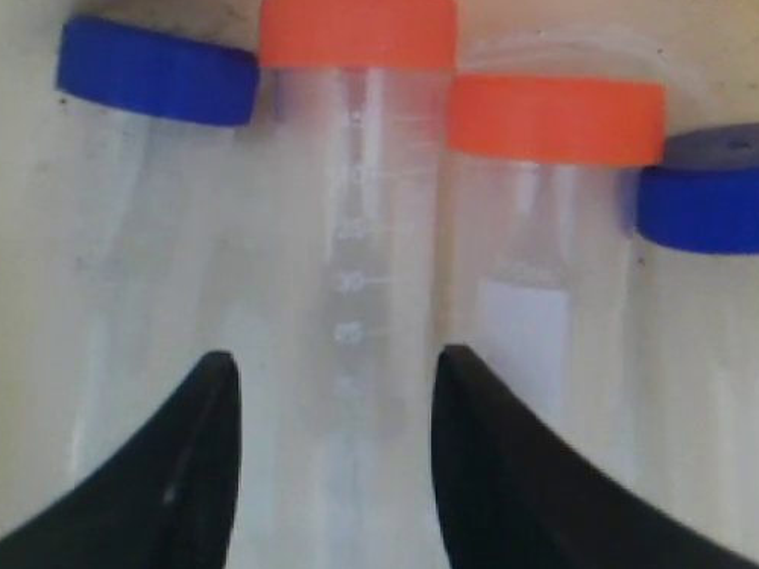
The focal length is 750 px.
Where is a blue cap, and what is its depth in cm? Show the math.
Position in the image: (114, 66)
Opposite edges: (60, 52), (254, 96)
Size in pixels = sqrt((254 - 60)^2 + (96 - 52)^2) = 199 px
Physical size ≈ 3.2 cm
Depth = focal length * physical size / size in pixels = 750 * 3.2 / 199 = 12.1 cm
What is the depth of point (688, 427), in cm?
14.3
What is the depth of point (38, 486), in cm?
15.6
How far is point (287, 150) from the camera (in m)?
0.135
